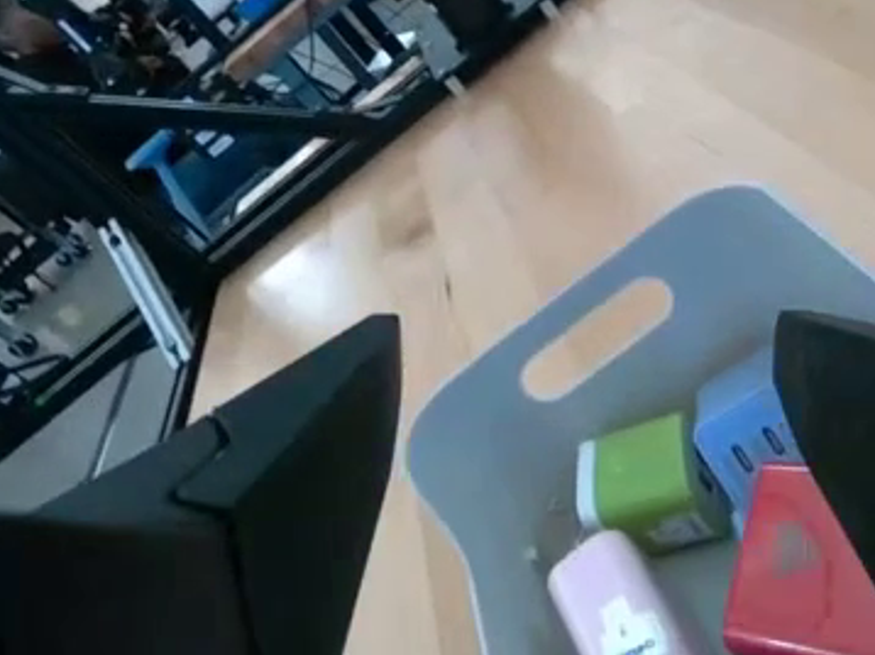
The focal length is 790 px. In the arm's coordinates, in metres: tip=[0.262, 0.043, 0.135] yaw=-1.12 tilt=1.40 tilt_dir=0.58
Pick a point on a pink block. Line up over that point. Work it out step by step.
Pink block: pixel (607, 597)
Going straight down, the gripper lands: below the picture
Gap right in the picture: about -0.064 m
Gap up in the picture: about 0.039 m
Picture right, in the arm's axes = (cos(yaw), sin(yaw)) = (cos(-1.12), sin(-1.12)) = (0.436, -0.900)
Picture up, in the arm's axes = (-sin(yaw), cos(yaw)) = (0.900, 0.436)
Move = gap right * picture right + gap up * picture up = -0.064 * (0.436, -0.900) + 0.039 * (0.900, 0.436) = (0.007, 0.075) m
New position = tip + move = (0.262, 0.043) + (0.007, 0.075) = (0.269, 0.118) m
Distance to move = sqrt(0.007^2 + 0.075^2) = 0.075 m
Already lined up (within 0.02 m)? 0.075 >= 0.02, so no
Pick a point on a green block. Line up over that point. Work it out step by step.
Green block: pixel (639, 475)
Going straight down, the gripper lands: below the picture
Gap right in the picture: about -0.054 m
Gap up in the picture: about 0.078 m
Picture right, in the arm's axes = (cos(yaw), sin(yaw)) = (cos(-1.12), sin(-1.12)) = (0.436, -0.900)
Picture up, in the arm's axes = (-sin(yaw), cos(yaw)) = (0.900, 0.436)
Move = gap right * picture right + gap up * picture up = -0.054 * (0.436, -0.900) + 0.078 * (0.900, 0.436) = (0.047, 0.083) m
New position = tip + move = (0.262, 0.043) + (0.047, 0.083) = (0.309, 0.126) m
Distance to move = sqrt(0.047^2 + 0.083^2) = 0.095 m
Already lined up (within 0.02 m)? 0.095 >= 0.02, so no
